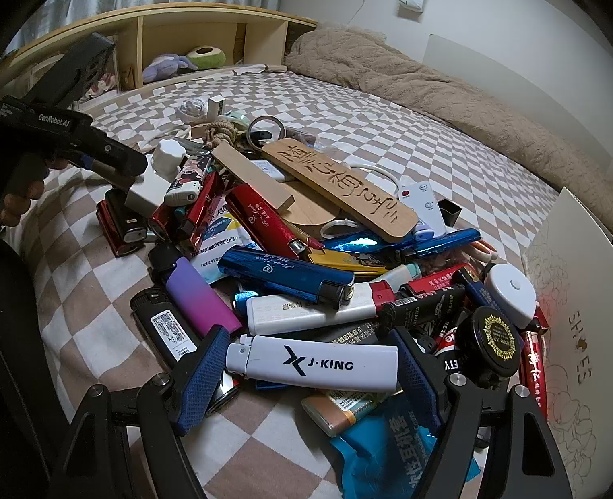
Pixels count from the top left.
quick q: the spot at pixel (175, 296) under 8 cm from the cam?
no

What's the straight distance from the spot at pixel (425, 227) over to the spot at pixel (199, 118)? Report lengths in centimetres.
33

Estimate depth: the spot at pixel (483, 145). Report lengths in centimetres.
66

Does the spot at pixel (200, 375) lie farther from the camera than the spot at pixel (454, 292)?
no

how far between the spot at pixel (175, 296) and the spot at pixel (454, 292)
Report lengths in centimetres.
17

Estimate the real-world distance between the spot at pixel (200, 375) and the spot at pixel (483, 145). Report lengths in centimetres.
98

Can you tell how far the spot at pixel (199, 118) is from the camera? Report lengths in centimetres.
31

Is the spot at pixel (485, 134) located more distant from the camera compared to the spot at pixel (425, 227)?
yes

